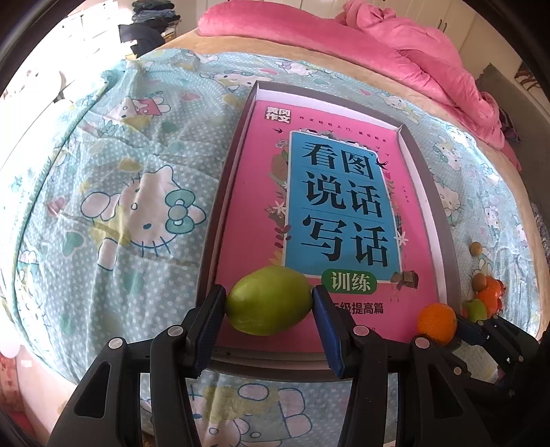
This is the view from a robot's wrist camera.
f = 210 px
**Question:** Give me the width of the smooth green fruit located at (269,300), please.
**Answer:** Probably around 2.0 in.

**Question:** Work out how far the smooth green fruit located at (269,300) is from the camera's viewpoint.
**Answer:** Estimated at 4.1 in.

